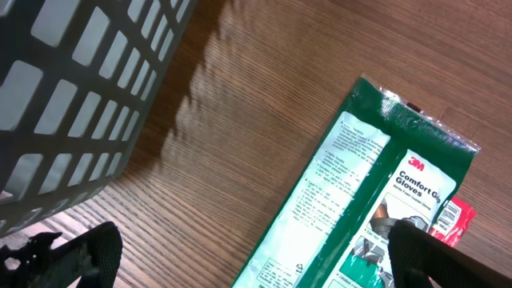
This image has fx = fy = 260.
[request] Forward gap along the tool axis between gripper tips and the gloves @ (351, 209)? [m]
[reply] The gloves @ (351, 209): 0.12 m.
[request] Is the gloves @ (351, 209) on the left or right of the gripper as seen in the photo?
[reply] The answer is right.
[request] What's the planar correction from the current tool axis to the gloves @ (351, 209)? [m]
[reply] It's 0.09 m to the right and 0.09 m down.
